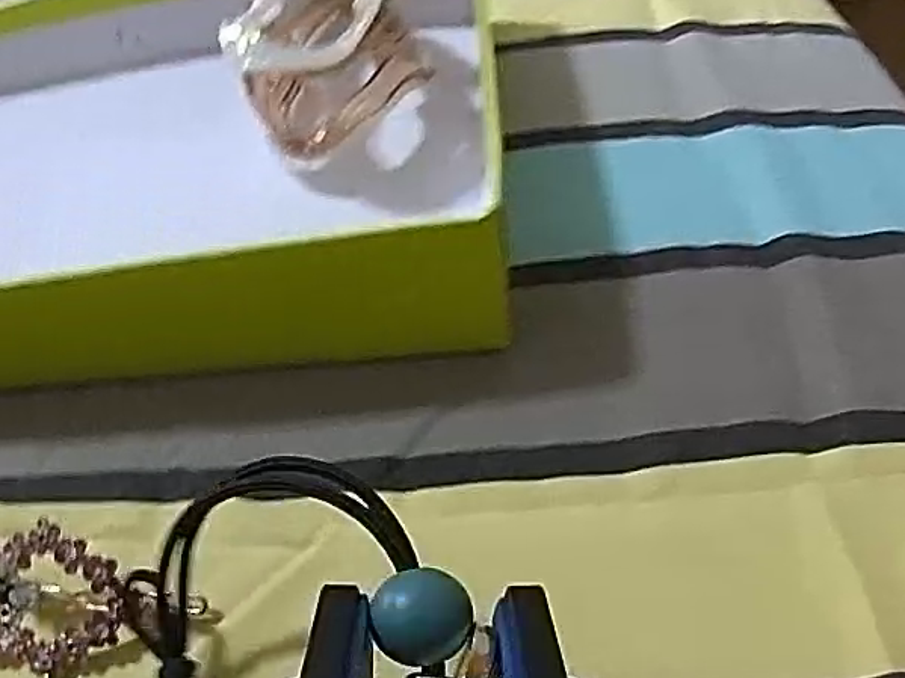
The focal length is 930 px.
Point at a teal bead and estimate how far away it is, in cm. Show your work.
Location: (416, 613)
Endpoints: (413, 570), (429, 665)
Size in the image = sqrt((429 - 413)^2 + (665 - 570)^2) = 96 px
True size: about 1.3 cm
Depth = focal length * true size / size in the image = 930 * 1.3 / 96 = 12.6 cm
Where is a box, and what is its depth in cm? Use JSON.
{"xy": [89, 204], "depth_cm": 23.5}
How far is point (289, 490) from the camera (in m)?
0.166
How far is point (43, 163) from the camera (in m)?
0.253
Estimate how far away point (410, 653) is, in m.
0.115
